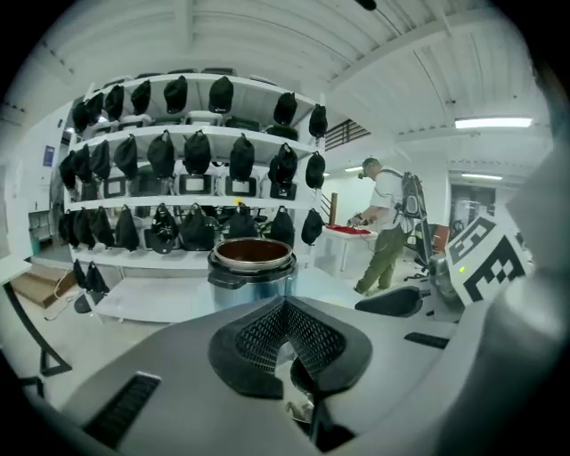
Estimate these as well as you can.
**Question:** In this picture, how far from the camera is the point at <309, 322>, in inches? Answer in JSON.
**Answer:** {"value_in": 2.8}

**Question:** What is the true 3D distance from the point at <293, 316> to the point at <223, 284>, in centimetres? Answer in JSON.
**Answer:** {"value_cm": 19.9}

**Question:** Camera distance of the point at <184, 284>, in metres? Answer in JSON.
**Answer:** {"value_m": 1.146}

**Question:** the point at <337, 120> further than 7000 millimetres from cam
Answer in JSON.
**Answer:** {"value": false}

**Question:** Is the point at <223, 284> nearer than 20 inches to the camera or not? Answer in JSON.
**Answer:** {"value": true}

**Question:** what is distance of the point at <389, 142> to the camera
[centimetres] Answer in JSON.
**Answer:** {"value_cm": 227.4}

